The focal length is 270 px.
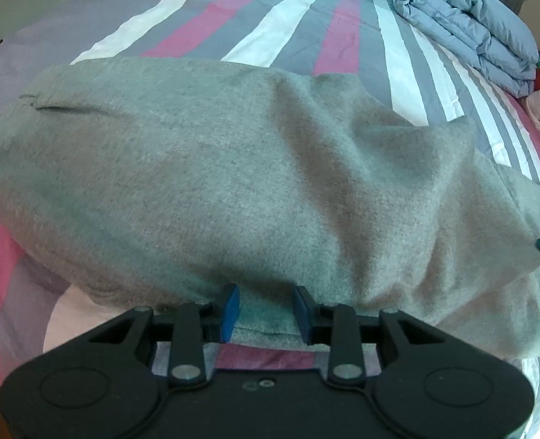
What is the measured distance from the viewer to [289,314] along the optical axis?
0.463 ft

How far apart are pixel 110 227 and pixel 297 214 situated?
112 millimetres

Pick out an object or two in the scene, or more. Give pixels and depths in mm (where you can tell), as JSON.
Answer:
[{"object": "bed sheet", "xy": [300, 20], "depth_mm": 360}, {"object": "folded light blue quilt", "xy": [469, 31]}]

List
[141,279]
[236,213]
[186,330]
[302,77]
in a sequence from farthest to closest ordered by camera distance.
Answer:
[302,77]
[236,213]
[141,279]
[186,330]

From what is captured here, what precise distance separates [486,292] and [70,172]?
1.035 ft

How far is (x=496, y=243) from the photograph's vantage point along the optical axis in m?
0.17

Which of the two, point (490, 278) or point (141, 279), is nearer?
point (141, 279)

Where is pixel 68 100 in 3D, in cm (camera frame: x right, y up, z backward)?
(-15.8, 9.6, -15.9)

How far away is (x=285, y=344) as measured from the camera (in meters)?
0.13

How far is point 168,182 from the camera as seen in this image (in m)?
0.16

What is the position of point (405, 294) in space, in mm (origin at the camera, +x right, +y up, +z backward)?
(84, -45, -150)

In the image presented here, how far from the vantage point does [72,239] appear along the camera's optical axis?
12.6 centimetres

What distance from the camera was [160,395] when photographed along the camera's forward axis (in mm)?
49

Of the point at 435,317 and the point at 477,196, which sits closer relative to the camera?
the point at 435,317

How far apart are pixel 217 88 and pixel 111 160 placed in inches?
4.10

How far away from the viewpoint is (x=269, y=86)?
21.6 cm

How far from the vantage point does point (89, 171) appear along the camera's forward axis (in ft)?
0.49

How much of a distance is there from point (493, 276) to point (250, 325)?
19.2cm
